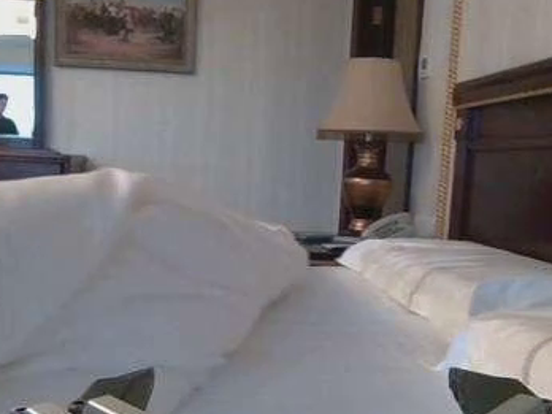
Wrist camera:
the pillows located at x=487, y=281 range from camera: 1263 mm
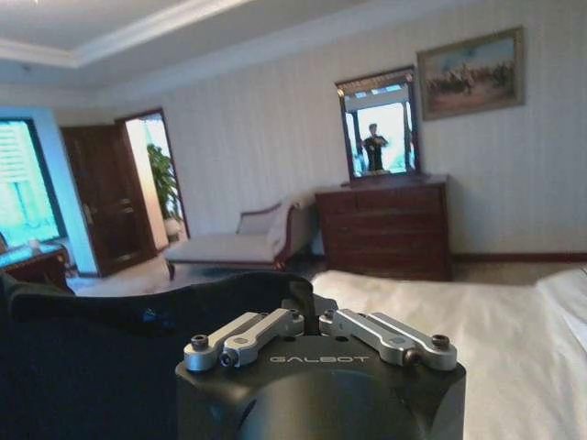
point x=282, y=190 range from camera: 4133 mm
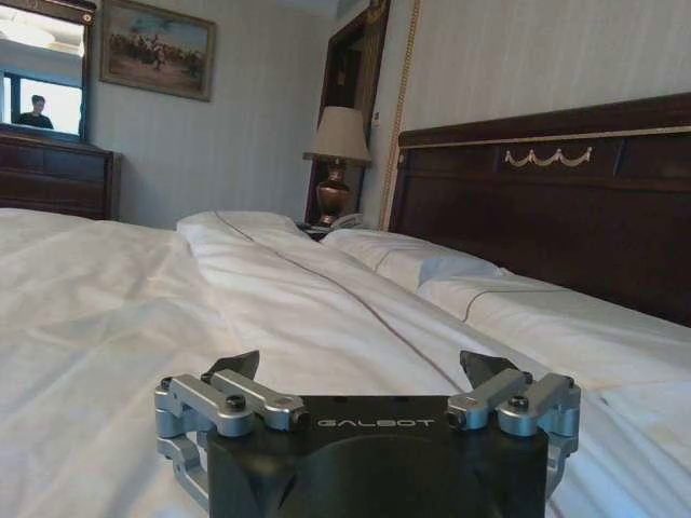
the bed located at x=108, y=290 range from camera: 782 mm
